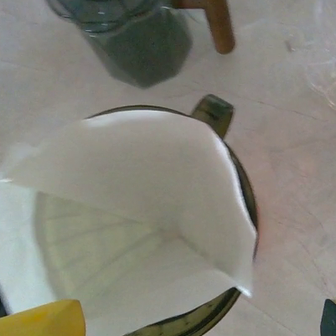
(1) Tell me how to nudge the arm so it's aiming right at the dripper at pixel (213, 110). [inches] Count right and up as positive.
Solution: (0.2, 1.6)
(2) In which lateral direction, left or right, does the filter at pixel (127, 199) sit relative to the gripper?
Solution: left
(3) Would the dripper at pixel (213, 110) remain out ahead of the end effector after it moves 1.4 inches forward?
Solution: Yes.
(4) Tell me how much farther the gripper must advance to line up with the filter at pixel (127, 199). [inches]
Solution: 3.2
